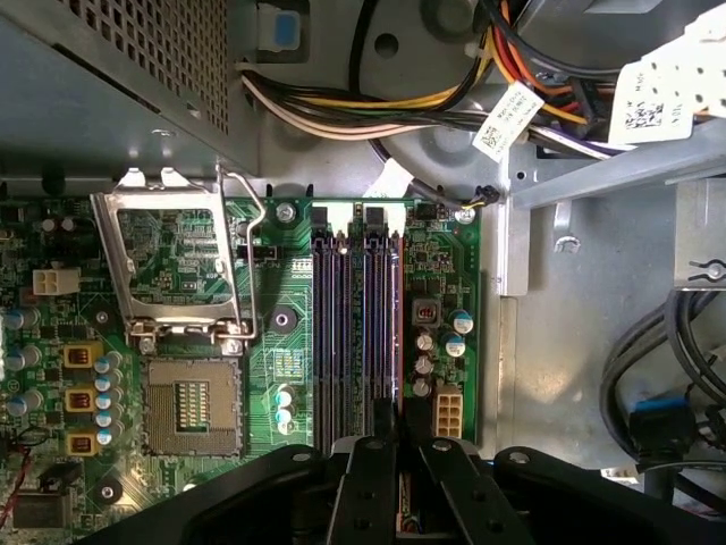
**Looking at this photo, would you say pixel 503,63 is nearer to the camera than the green motherboard @ 170,296? Yes or no?**
yes

**Find the real distance, not the image one, between the open processor socket @ 186,403 and pixel 565,433. Round it.**
approx. 7 in

**Tell me the depth offset from pixel 205,140 to pixel 565,433. Round it.**
approx. 3 in

**Which lies at a shorter distance from the camera: pixel 539,424 or pixel 543,19?**
pixel 543,19

**What's the distance from my viewpoint to the open processor socket @ 186,403? Round it.**
approx. 7 in

**How far from pixel 146,489 is the green motherboard @ 170,296? Round it.**
approx. 3 in

